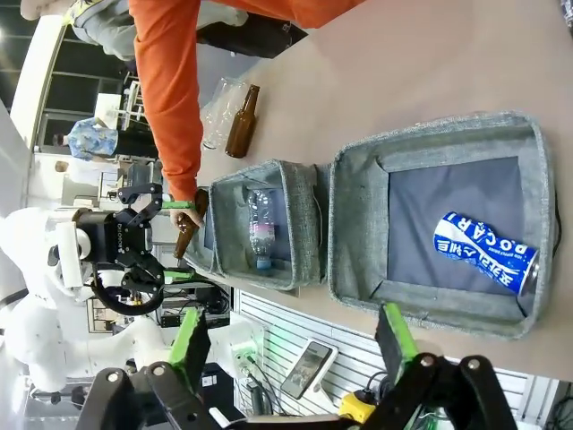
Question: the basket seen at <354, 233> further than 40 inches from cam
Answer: No

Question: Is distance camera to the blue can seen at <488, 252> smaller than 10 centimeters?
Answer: No

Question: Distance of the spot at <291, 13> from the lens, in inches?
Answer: 24.1 inches

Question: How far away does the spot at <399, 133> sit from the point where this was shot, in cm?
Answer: 35.7 centimeters

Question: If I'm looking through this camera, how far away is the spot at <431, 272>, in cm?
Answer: 39.6 centimeters

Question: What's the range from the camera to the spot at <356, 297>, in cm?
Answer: 44.5 centimeters

